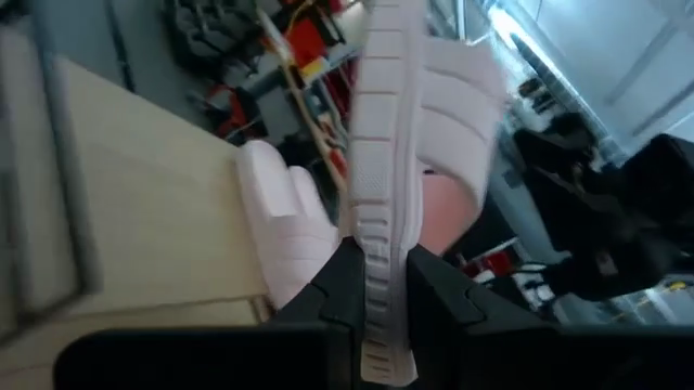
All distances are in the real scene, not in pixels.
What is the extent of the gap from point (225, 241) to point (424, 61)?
0.276 m

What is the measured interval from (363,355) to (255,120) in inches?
106.56

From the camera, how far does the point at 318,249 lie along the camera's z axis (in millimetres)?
372

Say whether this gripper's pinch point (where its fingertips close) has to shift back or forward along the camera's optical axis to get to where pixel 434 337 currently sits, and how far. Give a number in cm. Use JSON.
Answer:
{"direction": "back", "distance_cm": 3.7}

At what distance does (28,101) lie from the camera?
8.78 inches

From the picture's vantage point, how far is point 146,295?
224 mm

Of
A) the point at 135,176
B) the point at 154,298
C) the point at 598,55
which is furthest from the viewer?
the point at 598,55

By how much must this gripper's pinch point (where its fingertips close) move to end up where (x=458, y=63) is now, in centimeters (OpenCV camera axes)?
(2.4, -6.1, 0.0)

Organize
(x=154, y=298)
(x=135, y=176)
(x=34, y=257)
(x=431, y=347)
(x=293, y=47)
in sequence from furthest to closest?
(x=293, y=47), (x=135, y=176), (x=154, y=298), (x=34, y=257), (x=431, y=347)

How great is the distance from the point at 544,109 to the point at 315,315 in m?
4.289

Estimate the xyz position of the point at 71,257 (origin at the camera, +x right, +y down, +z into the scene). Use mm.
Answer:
(-154, 33, 193)

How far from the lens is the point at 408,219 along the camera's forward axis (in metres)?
0.098

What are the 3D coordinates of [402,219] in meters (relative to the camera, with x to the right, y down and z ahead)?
(0.015, 0.006, 0.098)

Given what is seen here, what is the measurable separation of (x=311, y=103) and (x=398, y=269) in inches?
87.61

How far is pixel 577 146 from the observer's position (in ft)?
1.108

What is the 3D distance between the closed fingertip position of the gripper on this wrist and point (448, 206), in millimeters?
31

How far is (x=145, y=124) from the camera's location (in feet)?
1.033

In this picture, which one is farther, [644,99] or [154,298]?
[644,99]

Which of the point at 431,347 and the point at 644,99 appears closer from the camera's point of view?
the point at 431,347

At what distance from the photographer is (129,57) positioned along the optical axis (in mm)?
2134

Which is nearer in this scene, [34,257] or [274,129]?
[34,257]

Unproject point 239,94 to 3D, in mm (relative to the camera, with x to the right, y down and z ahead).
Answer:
(-838, -788, 2664)

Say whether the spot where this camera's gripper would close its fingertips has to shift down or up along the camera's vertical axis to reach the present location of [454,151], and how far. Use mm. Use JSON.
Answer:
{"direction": "up", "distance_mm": 34}

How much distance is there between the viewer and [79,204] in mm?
215

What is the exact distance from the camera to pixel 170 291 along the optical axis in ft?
0.796

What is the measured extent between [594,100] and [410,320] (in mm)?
4098

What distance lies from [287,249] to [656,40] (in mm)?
3471
